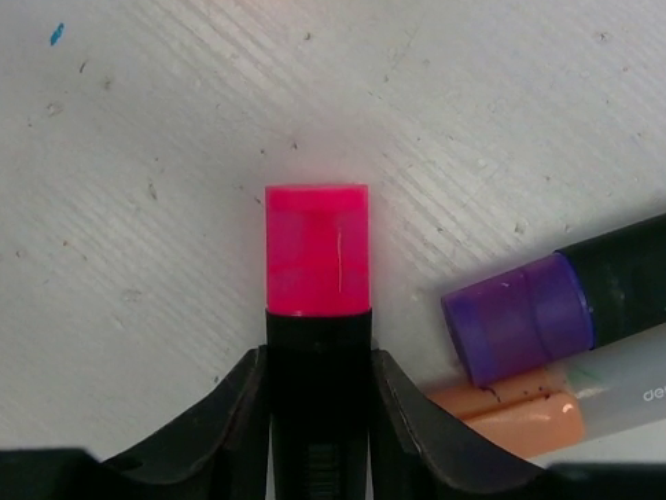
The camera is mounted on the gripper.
Between pixel [219, 418] and pixel [521, 328], the greater distance from the camera belongs to pixel [521, 328].
The direct distance between pixel [624, 3] and pixel [555, 243] works out to 6 centimetres.
The Euclidean distance from pixel [339, 319] to pixel [644, 415] measures 8 centimetres.
Pixel [644, 415] has a depth from the camera of 14 centimetres.
The estimated depth of pixel [162, 276] from the camera is 15 centimetres.
Along the camera's viewing axis, pixel [624, 3] is 14 centimetres out.
As the crow flies, pixel [162, 276] to pixel [219, 418] is 7 centimetres.
Looking through the camera, pixel [555, 243] is about 15 centimetres away.
